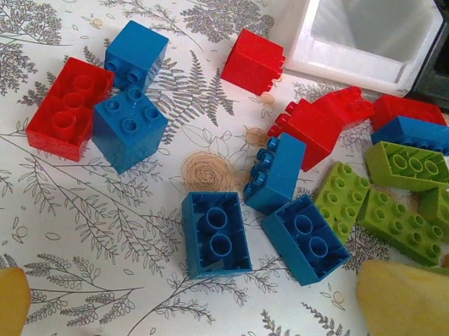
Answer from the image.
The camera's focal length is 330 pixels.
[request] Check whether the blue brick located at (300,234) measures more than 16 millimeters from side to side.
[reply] yep
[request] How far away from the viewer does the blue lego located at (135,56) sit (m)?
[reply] I'd say 0.224 meters.
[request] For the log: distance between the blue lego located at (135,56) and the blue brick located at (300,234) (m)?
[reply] Around 0.159 meters.
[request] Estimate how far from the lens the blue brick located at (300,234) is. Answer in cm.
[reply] The blue brick located at (300,234) sits about 20.6 centimeters away.
